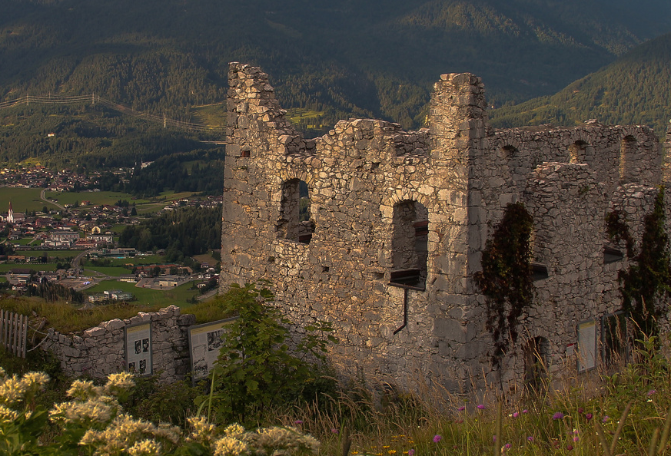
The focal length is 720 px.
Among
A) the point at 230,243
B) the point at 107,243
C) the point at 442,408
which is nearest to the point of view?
the point at 442,408

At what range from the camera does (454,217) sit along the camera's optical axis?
1361 cm

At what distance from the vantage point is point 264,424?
30.5 ft

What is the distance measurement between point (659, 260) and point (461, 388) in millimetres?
6993

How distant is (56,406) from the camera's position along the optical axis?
288cm

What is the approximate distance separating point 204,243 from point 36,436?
1910 inches

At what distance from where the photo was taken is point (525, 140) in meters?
17.9

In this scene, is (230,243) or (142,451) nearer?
(142,451)

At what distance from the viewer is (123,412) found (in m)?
3.11

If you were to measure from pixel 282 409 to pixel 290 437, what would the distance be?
906 centimetres

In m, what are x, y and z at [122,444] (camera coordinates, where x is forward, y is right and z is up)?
(2.60, -0.78, -0.79)

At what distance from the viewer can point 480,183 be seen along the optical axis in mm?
13673

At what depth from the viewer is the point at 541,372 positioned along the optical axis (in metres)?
13.5

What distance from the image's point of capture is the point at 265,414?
36.9 ft

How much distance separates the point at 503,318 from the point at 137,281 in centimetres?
2491

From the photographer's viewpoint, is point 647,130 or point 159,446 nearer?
point 159,446

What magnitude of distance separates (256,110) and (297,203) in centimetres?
238

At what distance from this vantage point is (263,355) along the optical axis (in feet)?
42.4

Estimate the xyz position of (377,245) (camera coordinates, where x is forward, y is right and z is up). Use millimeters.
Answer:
(14877, 794, -337)

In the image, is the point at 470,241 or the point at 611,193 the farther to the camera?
the point at 611,193

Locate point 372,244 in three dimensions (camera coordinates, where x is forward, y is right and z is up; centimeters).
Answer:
(1493, 71, -32)

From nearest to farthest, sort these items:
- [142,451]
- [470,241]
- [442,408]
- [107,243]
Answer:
[142,451] → [442,408] → [470,241] → [107,243]

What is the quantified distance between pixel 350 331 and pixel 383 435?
7.22m
